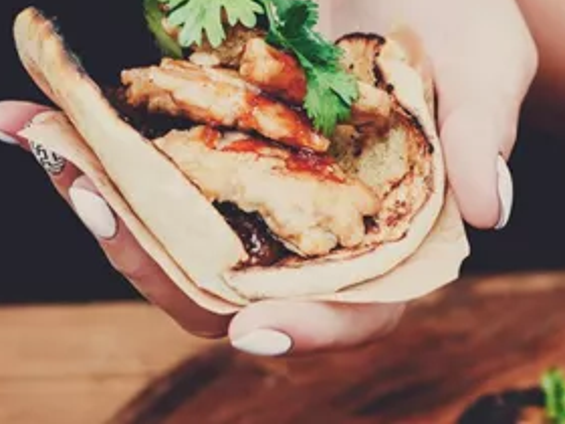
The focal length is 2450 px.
Question: Find the true width of the flatbread at (204, 227). Tell me briefly.
Answer: I'd put it at 12.8cm.

Question: Tell me the distance from the camera to the cilantro sprig at (235, 5). Tell me briefly.
Answer: It's 72.0cm away.

